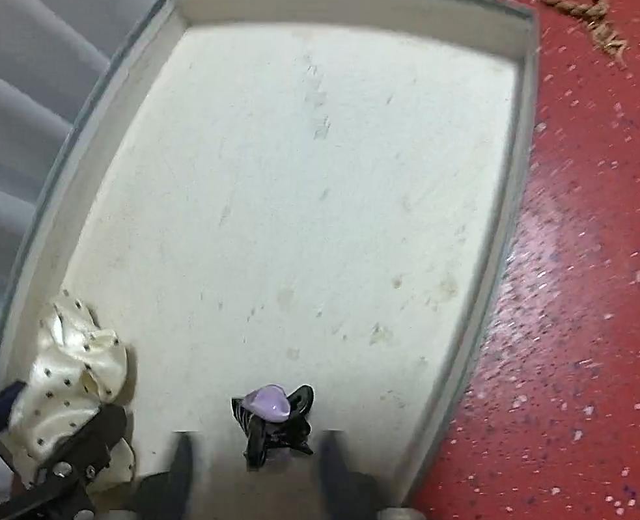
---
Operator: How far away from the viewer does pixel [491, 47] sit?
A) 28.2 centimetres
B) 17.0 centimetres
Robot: B
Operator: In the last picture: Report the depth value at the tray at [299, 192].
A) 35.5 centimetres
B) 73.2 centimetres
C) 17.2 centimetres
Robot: C
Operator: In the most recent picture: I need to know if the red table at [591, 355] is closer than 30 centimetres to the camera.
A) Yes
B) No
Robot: A
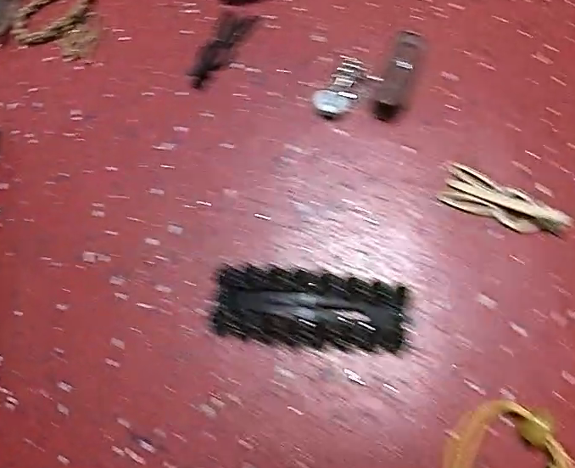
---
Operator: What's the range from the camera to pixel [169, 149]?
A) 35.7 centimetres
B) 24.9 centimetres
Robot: B
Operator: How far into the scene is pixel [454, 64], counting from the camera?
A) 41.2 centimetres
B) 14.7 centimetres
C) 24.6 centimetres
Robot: C
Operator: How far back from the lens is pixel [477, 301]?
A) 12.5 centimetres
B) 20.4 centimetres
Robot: B
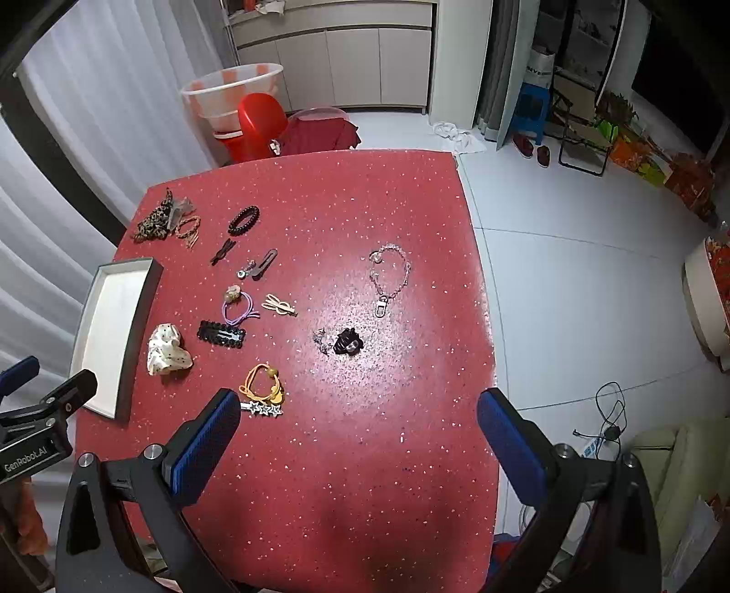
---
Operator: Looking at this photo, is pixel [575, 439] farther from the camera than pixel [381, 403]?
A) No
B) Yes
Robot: B
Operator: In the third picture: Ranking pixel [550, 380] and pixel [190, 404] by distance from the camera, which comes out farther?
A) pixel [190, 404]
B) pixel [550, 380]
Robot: B
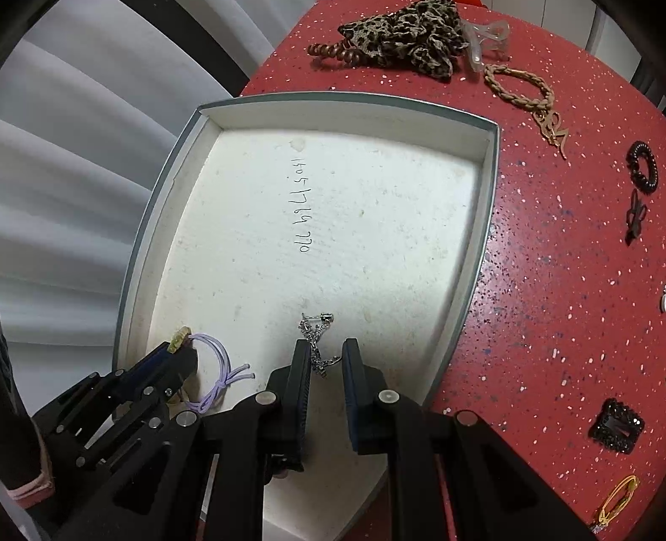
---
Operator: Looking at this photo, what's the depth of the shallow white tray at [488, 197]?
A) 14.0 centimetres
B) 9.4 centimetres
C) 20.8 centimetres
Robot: B
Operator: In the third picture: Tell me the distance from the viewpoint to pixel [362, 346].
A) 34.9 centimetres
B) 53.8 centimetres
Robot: A
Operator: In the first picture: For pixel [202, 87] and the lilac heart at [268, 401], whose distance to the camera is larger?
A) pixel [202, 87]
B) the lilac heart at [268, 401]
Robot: A
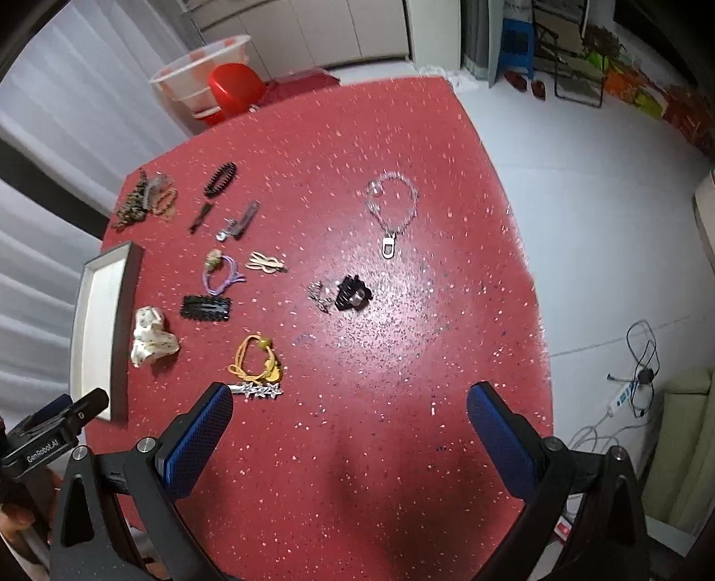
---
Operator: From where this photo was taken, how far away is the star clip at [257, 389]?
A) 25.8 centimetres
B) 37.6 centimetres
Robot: A
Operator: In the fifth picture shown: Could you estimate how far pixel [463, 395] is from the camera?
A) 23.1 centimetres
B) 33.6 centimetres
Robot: A
